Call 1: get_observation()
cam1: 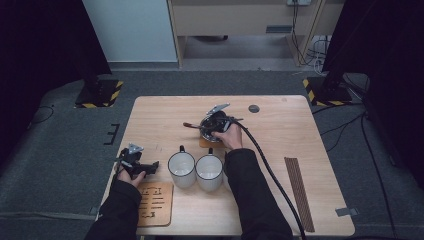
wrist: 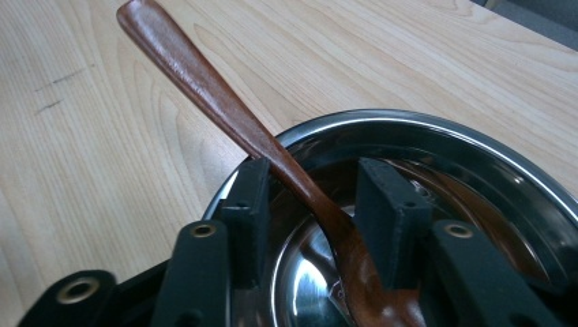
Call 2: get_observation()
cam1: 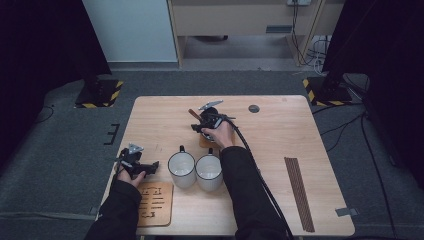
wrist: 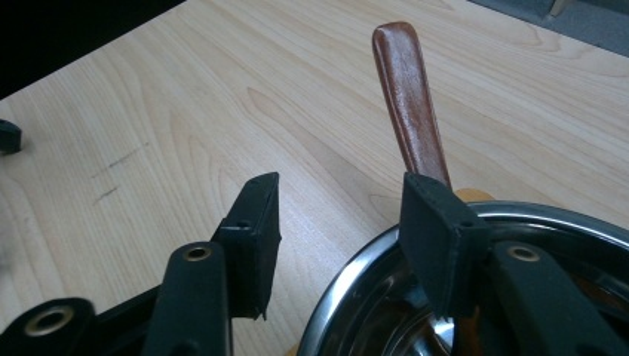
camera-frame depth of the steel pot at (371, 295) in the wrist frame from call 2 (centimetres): 11
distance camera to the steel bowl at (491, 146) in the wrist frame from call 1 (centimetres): 11
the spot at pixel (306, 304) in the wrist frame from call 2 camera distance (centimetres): 15
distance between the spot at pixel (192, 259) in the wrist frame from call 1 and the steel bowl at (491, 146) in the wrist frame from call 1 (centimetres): 11
